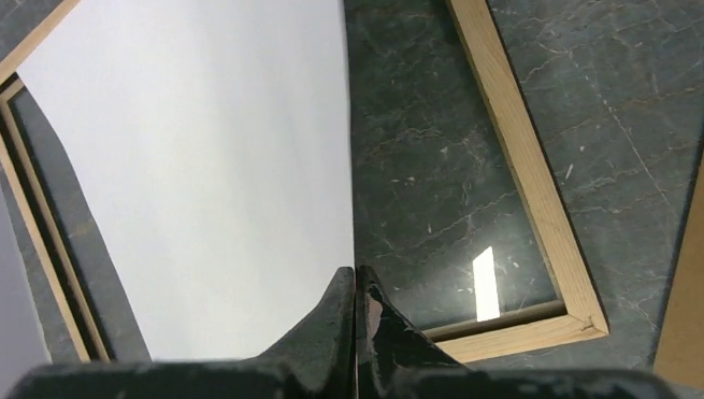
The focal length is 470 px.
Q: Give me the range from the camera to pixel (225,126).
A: Pixel (225,126) sits about 32.9 centimeters away.
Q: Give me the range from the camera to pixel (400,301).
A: Pixel (400,301) sits about 29.5 centimeters away.
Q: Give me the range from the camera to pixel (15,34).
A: Pixel (15,34) sits about 42.9 centimeters away.
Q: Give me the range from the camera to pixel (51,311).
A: Pixel (51,311) sits about 47.1 centimeters away.
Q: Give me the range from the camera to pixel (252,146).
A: Pixel (252,146) sits about 32.0 centimeters away.
